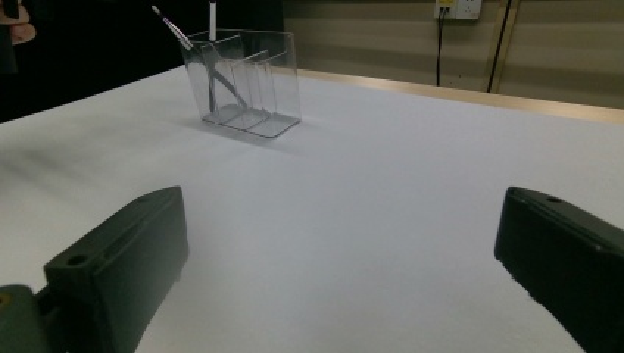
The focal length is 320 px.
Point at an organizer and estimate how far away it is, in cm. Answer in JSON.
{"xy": [243, 84], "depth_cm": 33.6}
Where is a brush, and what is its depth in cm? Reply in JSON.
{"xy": [180, 34], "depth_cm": 35.8}
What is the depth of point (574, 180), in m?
0.257
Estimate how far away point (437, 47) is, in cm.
136.9
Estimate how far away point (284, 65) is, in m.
0.339
